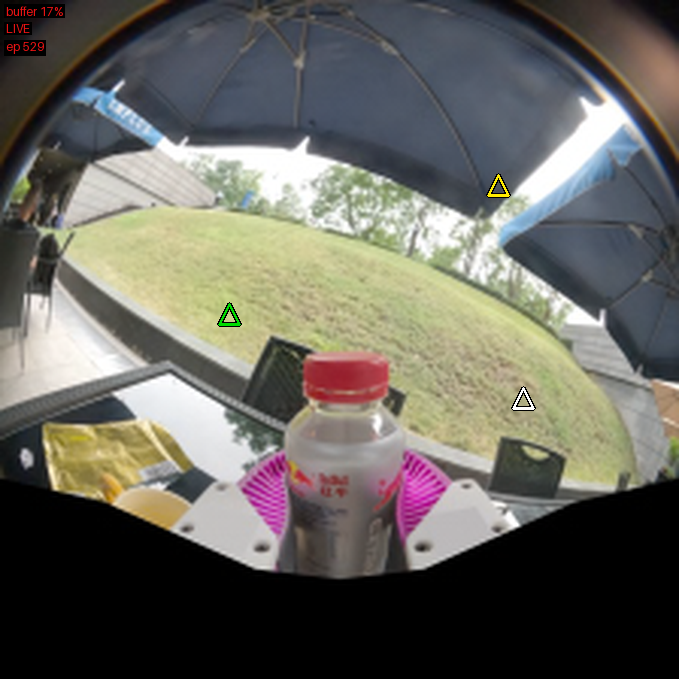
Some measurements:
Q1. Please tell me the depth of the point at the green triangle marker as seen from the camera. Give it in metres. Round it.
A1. 3.0 m.

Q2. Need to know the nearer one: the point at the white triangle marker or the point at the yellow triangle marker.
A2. The point at the yellow triangle marker.

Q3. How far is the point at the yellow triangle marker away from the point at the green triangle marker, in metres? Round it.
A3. 2.9 m.

